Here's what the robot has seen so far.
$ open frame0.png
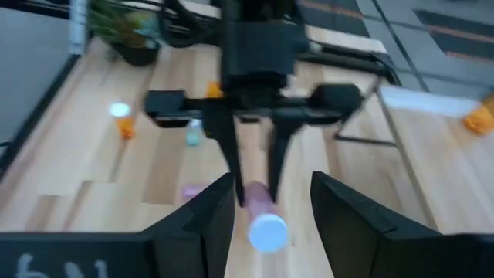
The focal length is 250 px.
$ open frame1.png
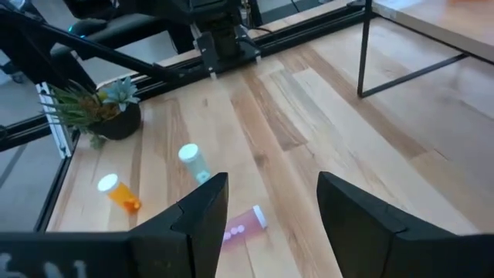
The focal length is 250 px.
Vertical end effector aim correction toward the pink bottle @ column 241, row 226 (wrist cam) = down
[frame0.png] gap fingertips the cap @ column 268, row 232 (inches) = 2.8
